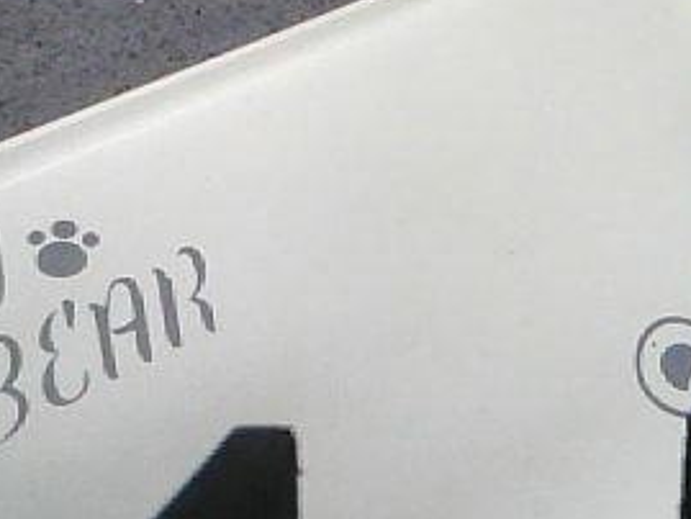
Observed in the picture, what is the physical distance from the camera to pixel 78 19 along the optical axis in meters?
0.46

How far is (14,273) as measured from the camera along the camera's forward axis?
41.8 cm

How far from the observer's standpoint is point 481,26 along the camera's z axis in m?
0.48

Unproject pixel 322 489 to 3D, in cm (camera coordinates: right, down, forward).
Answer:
(-0.7, 7.1, 40.6)

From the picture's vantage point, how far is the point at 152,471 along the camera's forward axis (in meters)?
0.40

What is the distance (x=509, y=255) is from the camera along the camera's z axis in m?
0.44

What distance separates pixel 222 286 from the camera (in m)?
0.43

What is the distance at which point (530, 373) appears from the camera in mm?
429

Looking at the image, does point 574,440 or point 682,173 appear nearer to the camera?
point 574,440

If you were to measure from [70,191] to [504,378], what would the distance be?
15.6 centimetres

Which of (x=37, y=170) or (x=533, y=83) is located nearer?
(x=37, y=170)

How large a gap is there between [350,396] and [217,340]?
0.153 feet

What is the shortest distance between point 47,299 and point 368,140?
0.393 ft

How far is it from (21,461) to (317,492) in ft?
0.29

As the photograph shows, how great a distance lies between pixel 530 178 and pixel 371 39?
0.08 meters

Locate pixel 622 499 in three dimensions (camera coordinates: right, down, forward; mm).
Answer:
(91, 79, 416)

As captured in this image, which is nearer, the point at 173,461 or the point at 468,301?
the point at 173,461

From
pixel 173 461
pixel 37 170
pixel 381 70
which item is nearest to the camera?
pixel 173 461

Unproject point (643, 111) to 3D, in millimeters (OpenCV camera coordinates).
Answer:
(113, -56, 473)

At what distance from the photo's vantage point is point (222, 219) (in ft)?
1.42

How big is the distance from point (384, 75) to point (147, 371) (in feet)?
0.45

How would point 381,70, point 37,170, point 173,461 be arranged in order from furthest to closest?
1. point 381,70
2. point 37,170
3. point 173,461

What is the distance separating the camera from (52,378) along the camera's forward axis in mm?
408
